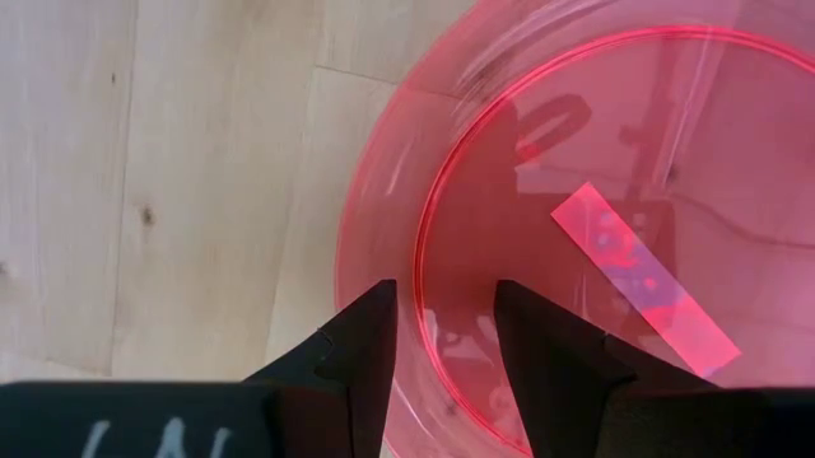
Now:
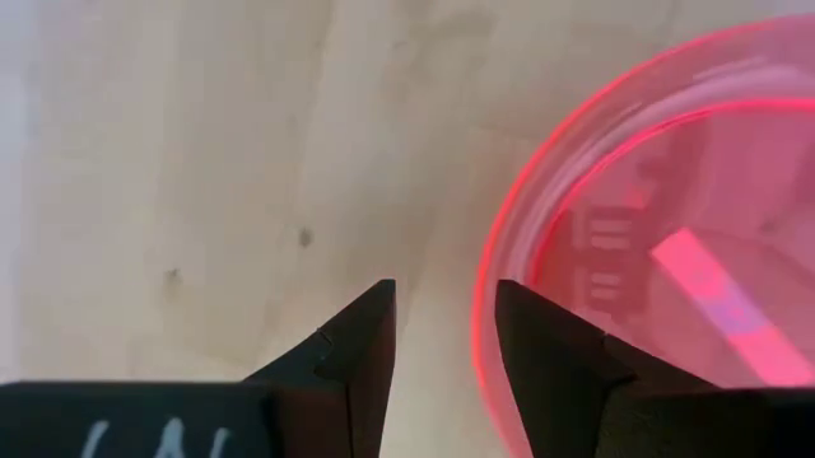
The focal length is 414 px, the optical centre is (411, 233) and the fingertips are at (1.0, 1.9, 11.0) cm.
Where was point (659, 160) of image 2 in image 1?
[551, 102]
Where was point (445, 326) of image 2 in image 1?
[315, 313]
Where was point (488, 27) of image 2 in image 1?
out of view
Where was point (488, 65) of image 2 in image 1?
out of view
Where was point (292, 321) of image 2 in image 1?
[148, 313]
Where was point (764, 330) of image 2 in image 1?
[683, 299]
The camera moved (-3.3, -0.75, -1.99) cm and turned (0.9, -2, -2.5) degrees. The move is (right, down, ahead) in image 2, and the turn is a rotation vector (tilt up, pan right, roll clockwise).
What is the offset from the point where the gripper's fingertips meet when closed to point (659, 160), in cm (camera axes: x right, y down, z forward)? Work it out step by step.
In image 1: (551, 102)
Lens distortion: small
With the camera's turn undone = (551, 102) rotated by (-0.9, 2, 2.5) degrees = (572, 114)
Disparity in x = 572 - 659 = -87 px
Pixels from centre = 572 - 411 = 161 px
Depth = (focal length · move right - pixels from centre · move ahead) / disparity = (414 · (-3.3) - 161 · (-1.99)) / (-87) = (-1366.2 - (-320.39)) / (-87) = -1045.81 / (-87) = 12.0 cm
Right of the camera = (x - centre x) · depth / focal length = (659 - 411) · 12.0 / 414 = 7.2 cm
Down from the camera = (y - centre y) · depth / focal length = (160 - 233) · 12.0 / 414 = -2.1 cm
Offset = (right, down, depth) - fingertips = (7.2, -2.1, 12.0) - (1.0, 1.9, 11.0) = (6.2, -4.0, 1.0) cm
If I closed now, would that point be between the fingertips? no
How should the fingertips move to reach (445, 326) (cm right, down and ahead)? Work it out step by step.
In image 1: (315, 313)
Lens distortion: small
With the camera's turn undone = (315, 313) rotated by (-0.9, 2, 2.5) degrees = (326, 315)
Disparity in x = 326 - 445 = -119 px
Pixels from centre = 326 - 411 = -85 px
Depth = (focal length · move right - pixels from centre · move ahead) / disparity = (414 · (-3.3) - (-85) · (-1.99)) / (-119) = (-1366.2 - 169.15) / (-119) = -1535.35 / (-119) = 12.9 cm
Right of the camera = (x - centre x) · depth / focal length = (445 - 411) · 12.9 / 414 = 1.1 cm
Down from the camera = (y - centre y) · depth / focal length = (326 - 233) · 12.9 / 414 = 2.9 cm
Offset = (right, down, depth) - fingertips = (1.1, 2.9, 12.9) - (1.0, 1.9, 11.0) = (0.1, 1.0, 1.9) cm
If I closed now, would that point be between the fingertips? maybe
